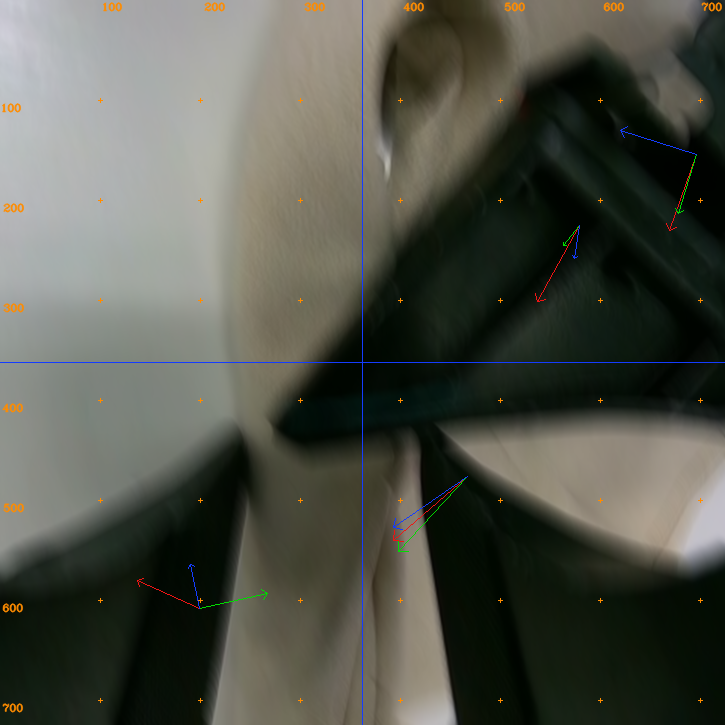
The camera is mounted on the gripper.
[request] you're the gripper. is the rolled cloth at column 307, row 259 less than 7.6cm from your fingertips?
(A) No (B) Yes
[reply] (B)
